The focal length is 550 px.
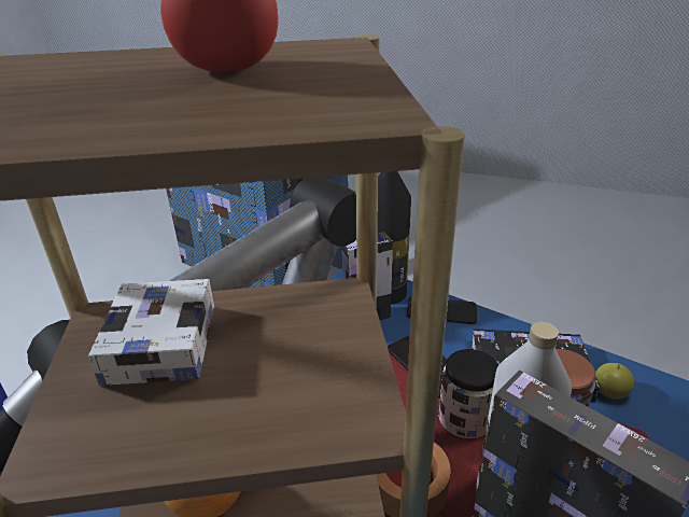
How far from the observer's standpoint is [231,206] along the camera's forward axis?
231.3 centimetres

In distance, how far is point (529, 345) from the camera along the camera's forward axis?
0.637 meters

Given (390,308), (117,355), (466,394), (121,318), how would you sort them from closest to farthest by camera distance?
(117,355) < (121,318) < (466,394) < (390,308)

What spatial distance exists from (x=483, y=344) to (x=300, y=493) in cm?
55.2

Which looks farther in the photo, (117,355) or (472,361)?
(472,361)

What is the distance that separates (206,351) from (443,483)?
475 millimetres

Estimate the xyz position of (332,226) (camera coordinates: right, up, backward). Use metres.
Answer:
(-0.016, 0.041, -0.713)

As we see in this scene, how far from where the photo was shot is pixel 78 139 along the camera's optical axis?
23.8cm

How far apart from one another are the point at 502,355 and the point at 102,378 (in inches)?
29.55

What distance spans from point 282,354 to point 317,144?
0.766 ft

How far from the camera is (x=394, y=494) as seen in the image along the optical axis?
2.462 ft

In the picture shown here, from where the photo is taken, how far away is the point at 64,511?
0.334m

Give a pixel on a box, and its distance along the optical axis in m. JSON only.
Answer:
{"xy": [154, 333], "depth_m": 0.405}

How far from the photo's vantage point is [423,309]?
276mm

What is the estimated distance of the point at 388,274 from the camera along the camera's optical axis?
3.534 ft

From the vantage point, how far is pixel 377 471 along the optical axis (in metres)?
0.353

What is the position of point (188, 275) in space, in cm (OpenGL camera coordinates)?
(-18.2, -2.0, -65.1)

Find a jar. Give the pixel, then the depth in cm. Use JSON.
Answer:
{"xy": [467, 392], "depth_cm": 82.8}

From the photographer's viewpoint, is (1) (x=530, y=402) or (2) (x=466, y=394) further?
(2) (x=466, y=394)
